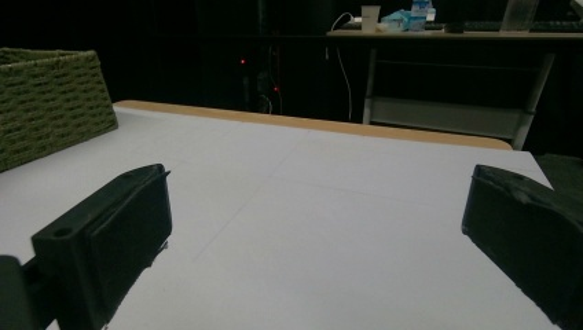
1. What's the depth to the basket seen at (48, 96)?
39.9 cm
2. What's the depth to the spot at pixel (370, 150)?
39.1 cm
3. What's the depth to the spot at pixel (212, 305)?
19.3 cm
4. What's the depth to the spot at pixel (180, 79)?
153.8 cm
5. What's the depth to the spot at pixel (299, 18)?
174.0 cm
